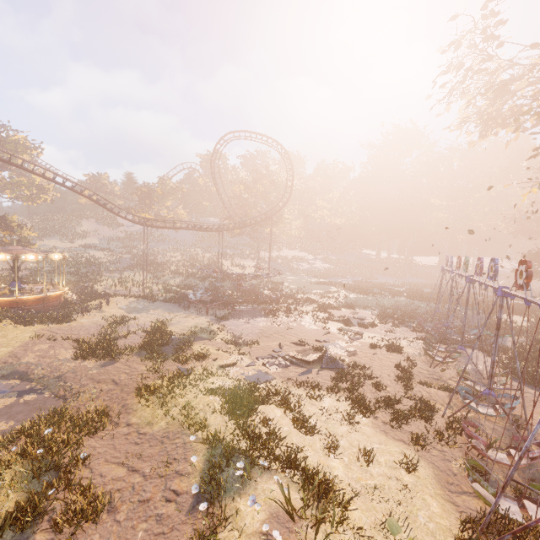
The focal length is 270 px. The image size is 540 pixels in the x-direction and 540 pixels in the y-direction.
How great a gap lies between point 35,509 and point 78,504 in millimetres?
962

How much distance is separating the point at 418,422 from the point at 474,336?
15.2 meters

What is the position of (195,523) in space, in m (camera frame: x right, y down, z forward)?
(-1.87, 6.34, 6.75)

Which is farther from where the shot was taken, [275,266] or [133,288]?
[275,266]

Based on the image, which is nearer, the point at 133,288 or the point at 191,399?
the point at 191,399

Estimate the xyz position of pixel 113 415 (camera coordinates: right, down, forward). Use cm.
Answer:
(-635, 591, 1096)

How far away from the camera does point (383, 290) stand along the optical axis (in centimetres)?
4334

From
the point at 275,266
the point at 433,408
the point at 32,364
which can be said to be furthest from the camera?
the point at 275,266

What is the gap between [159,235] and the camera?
69.1 metres

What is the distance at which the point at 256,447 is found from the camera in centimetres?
885

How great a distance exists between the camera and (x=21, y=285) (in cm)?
2597

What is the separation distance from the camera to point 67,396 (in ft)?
40.9

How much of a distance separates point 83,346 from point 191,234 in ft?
211

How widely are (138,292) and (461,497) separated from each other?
116 feet

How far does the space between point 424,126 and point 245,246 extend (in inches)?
2261

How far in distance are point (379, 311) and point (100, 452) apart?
3004 centimetres

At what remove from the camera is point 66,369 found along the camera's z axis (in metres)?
14.2

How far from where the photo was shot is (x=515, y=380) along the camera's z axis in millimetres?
16453

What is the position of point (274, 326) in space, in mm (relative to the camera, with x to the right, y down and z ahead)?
(400, 4908, 23266)

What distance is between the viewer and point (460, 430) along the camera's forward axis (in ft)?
36.7

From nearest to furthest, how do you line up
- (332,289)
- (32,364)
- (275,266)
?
(32,364), (332,289), (275,266)

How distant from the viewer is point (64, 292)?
26797 millimetres

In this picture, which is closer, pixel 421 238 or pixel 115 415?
pixel 115 415
